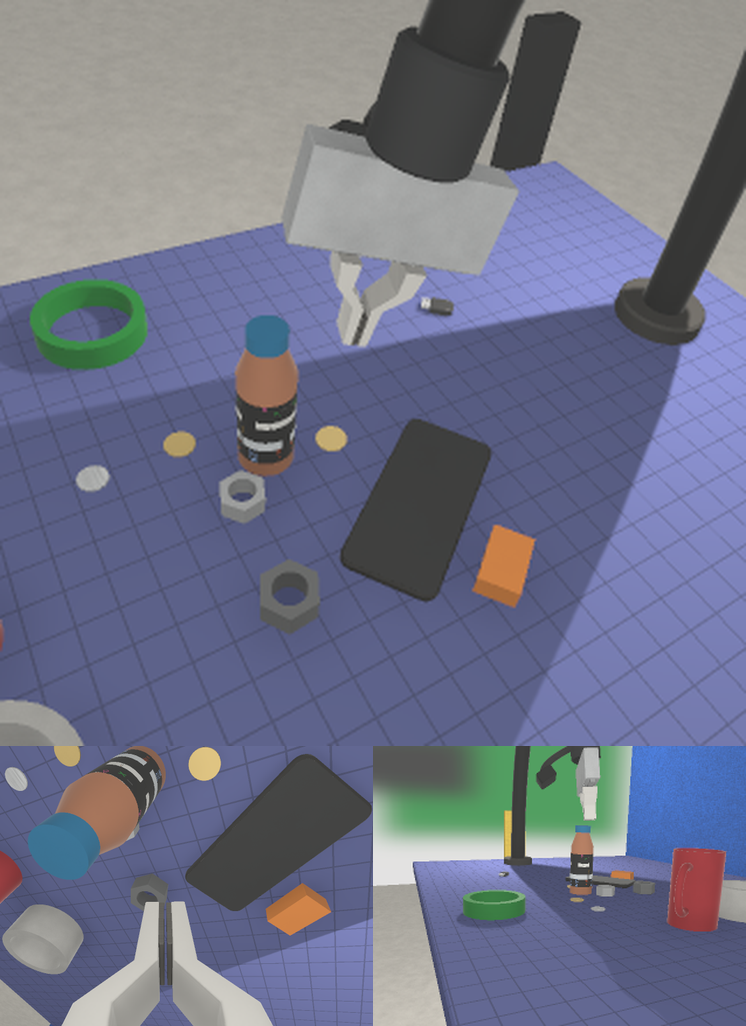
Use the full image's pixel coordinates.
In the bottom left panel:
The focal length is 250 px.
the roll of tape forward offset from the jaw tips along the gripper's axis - 15.7 centimeters
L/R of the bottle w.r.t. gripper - left
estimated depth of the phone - 21.6 centimeters
